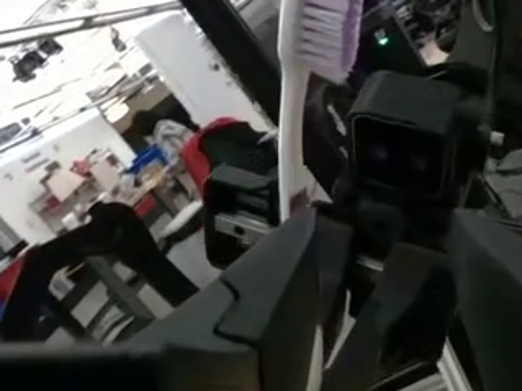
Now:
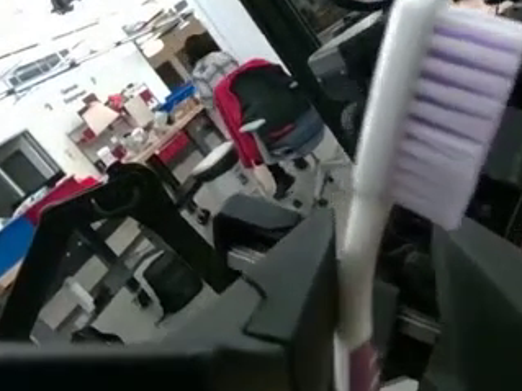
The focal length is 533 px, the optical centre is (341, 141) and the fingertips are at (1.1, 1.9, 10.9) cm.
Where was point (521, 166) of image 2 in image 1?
[447, 123]
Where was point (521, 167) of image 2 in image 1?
[447, 124]
